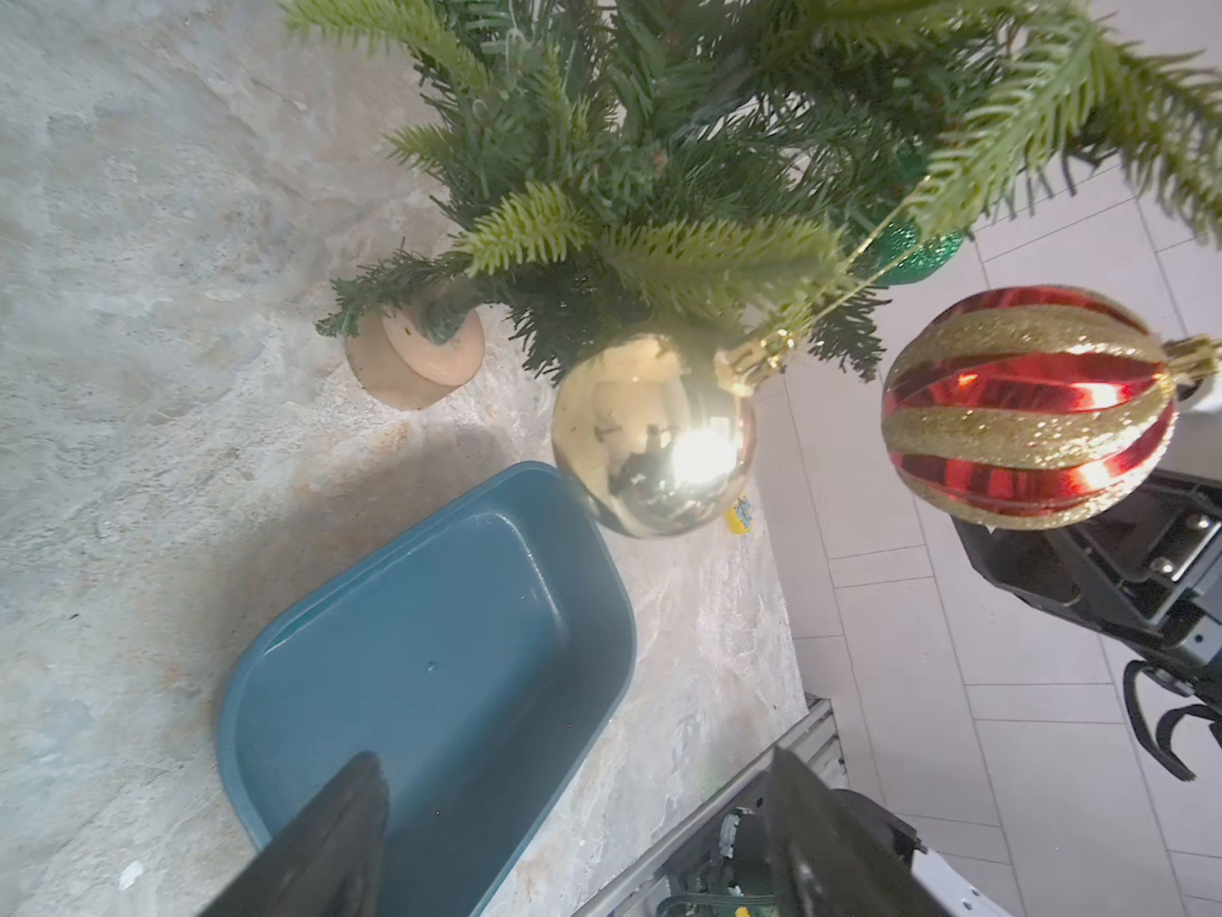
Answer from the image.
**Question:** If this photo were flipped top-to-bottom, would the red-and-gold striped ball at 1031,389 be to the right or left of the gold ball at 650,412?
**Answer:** right

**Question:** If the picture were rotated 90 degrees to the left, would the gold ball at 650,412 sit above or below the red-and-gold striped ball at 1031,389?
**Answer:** below

